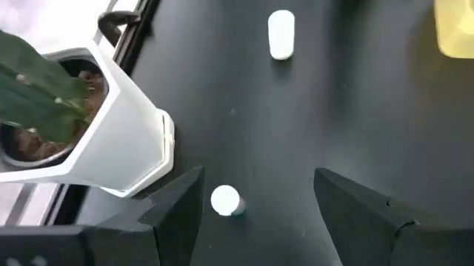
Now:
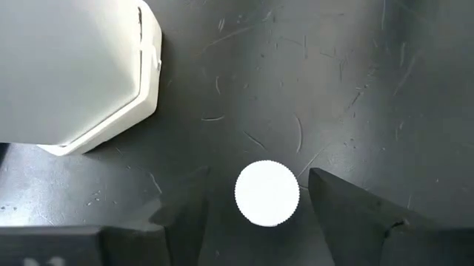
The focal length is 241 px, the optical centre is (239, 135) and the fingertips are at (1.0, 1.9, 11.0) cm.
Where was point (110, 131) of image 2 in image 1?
[148, 182]
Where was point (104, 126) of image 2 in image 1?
[145, 179]
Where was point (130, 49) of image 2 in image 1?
[160, 138]
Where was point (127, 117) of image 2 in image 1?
[157, 173]
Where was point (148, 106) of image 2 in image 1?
[169, 166]
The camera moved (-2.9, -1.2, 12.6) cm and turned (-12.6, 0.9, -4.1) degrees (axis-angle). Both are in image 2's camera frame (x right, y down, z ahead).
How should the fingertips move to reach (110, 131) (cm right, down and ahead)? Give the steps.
Match in image 1: (148, 182)
Lens distortion: small
Without the rotation = (148, 182) rotated by (12.6, -0.9, 4.1) degrees = (144, 122)
Parallax in x = 144 - 110 = 34 px
Pixels from centre = 144 - 239 = -95 px
Depth = (focal length * move right - pixels from centre * move ahead) / parallax = (241 * (-2.9) - (-95) * 12.6) / 34 = (-698.9 - (-1197)) / 34 = 498.1 / 34 = 14.7 cm
Right of the camera = (x - centre x) * depth / focal length = (110 - 239) * 14.7 / 241 = -7.9 cm
Down from the camera = (y - centre y) * depth / focal length = (131 - 135) * 14.7 / 241 = -0.2 cm
Offset = (right, down, depth) - fingertips = (-7.9, -0.2, 14.7) - (1.0, 1.9, 11.0) = (-8.9, -2.1, 3.7) cm
Between the fingers? no
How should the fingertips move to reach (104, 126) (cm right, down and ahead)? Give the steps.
Match in image 1: (145, 179)
Lens distortion: small
Without the rotation = (145, 179) rotated by (12.6, -0.9, 4.1) degrees = (141, 119)
Parallax in x = 141 - 104 = 37 px
Pixels from centre = 141 - 239 = -98 px
Depth = (focal length * move right - pixels from centre * move ahead) / parallax = (241 * (-2.9) - (-98) * 12.6) / 37 = (-698.9 - (-1234.8)) / 37 = 535.9 / 37 = 14.5 cm
Right of the camera = (x - centre x) * depth / focal length = (104 - 239) * 14.5 / 241 = -8.1 cm
Down from the camera = (y - centre y) * depth / focal length = (126 - 135) * 14.5 / 241 = -0.5 cm
Offset = (right, down, depth) - fingertips = (-8.1, -0.5, 14.5) - (1.0, 1.9, 11.0) = (-9.1, -2.4, 3.5) cm
Between the fingers? no
